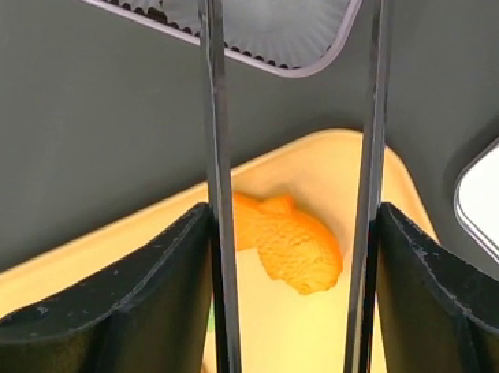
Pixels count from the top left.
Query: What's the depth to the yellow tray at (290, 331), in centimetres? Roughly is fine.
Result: roughly 27 centimetres
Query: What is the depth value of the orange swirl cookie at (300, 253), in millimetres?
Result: roughly 245 millimetres
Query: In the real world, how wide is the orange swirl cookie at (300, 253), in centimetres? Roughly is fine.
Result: roughly 3 centimetres
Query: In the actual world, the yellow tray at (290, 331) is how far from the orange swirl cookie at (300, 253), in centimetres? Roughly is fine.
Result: roughly 5 centimetres
